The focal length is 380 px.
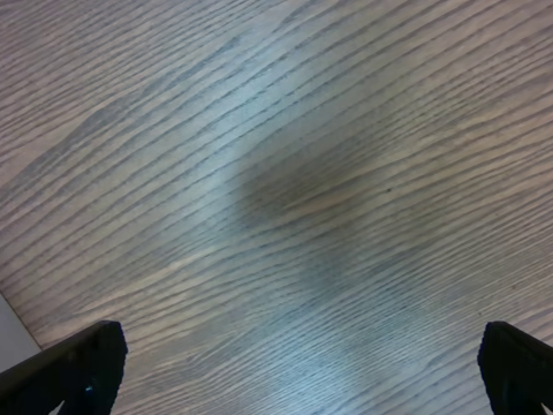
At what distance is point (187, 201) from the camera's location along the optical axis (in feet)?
0.90

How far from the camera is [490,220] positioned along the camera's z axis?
272 millimetres

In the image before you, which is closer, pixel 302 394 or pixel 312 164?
pixel 312 164

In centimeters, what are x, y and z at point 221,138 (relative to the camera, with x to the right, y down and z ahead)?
(-3.8, -4.8, 26.4)

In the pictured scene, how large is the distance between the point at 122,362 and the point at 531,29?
12.05 inches

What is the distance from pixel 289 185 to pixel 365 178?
0.06 m

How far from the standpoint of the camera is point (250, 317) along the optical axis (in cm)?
29.1

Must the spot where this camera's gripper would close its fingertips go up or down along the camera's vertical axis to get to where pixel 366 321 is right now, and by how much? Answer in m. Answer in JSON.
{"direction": "down", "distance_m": 0.055}

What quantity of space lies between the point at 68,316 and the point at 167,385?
9.4 centimetres

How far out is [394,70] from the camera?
0.827 feet

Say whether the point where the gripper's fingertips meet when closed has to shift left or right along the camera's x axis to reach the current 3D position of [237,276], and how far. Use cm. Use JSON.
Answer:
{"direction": "left", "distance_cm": 3.3}

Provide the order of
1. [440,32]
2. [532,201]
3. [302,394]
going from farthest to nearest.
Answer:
[302,394] > [532,201] > [440,32]

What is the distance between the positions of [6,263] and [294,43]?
0.26 metres

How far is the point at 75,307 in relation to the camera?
0.29 meters

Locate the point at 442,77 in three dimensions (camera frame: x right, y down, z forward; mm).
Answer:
(116, -90, 252)

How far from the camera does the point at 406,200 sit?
0.27 metres

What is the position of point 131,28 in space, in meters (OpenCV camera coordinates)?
(-0.095, -0.119, 0.251)

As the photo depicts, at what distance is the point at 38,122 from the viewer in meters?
0.27

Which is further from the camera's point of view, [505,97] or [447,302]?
[447,302]

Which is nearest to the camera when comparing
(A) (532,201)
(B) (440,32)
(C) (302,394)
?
(B) (440,32)

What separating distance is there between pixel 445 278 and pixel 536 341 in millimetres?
221

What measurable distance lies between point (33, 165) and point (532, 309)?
39.2 centimetres

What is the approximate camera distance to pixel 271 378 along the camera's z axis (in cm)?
30.1

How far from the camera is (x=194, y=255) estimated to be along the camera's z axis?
0.924 feet

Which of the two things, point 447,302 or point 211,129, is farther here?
point 447,302

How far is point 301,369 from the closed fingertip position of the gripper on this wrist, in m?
0.23

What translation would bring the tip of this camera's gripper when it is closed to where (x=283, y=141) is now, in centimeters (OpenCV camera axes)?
(0.1, -8.1, 16.9)
